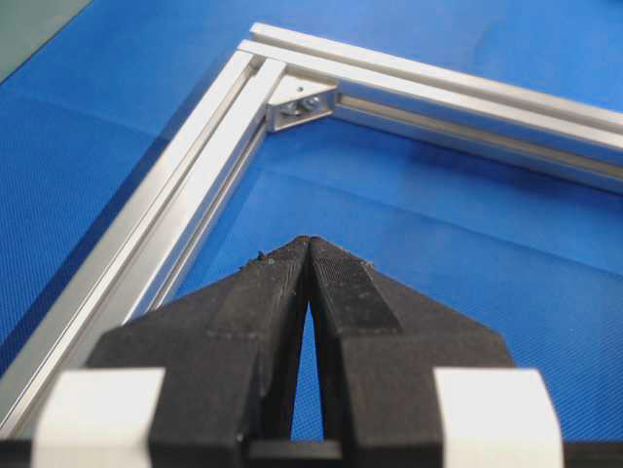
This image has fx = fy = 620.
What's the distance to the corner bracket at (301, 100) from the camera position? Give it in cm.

33.0 cm

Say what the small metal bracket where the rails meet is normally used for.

It is normally used to join two rails firmly at a corner.

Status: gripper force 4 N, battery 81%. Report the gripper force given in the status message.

The gripper force is 4 N.

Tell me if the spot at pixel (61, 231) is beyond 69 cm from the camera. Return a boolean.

False

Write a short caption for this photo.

A dark gripper with white patches reaches over a blue surface bordered by a metal frame.

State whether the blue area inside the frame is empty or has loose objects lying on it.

The visible blue area inside the frame is empty, with no loose objects on it.

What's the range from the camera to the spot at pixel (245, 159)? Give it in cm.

31.4 cm

